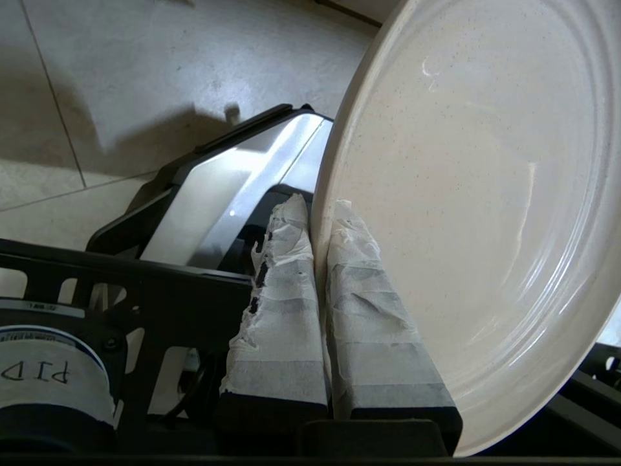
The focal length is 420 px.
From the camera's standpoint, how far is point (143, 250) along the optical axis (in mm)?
453

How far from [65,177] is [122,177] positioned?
0.08 m

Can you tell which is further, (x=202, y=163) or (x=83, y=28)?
(x=83, y=28)

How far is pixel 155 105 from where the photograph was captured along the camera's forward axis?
2.046ft

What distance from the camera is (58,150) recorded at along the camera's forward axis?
0.58 meters

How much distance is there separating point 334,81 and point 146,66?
1.039 ft

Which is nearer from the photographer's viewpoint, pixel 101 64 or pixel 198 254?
pixel 198 254

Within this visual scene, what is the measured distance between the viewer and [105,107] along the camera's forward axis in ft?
1.94

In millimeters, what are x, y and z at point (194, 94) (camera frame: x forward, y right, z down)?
(646, -181, -215)

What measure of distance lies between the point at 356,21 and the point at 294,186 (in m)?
0.40

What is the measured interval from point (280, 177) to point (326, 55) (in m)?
0.34

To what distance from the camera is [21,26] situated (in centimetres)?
52.1

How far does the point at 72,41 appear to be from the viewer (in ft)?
1.81

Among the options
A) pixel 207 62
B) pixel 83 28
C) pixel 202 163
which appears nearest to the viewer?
pixel 202 163

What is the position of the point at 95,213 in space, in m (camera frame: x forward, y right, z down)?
(0.620, -0.328, -0.030)

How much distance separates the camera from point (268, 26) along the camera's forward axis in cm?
66.8

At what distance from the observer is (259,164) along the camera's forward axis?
0.47 meters
